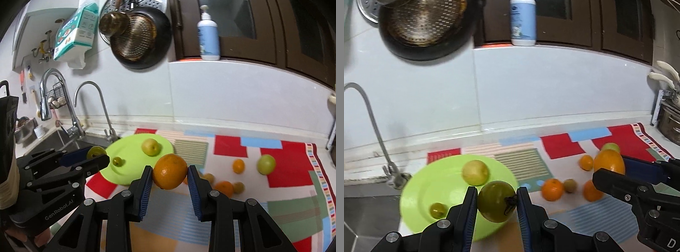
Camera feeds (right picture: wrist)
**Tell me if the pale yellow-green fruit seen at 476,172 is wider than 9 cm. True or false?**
false

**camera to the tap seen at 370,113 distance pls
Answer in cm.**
Around 26.6 cm.

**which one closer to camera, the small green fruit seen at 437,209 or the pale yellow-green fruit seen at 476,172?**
It looks like the small green fruit is nearer.

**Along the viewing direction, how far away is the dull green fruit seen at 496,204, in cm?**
Roughly 10.6 cm.

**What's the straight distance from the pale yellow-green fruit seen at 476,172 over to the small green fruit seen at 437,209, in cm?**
About 9.5 cm.

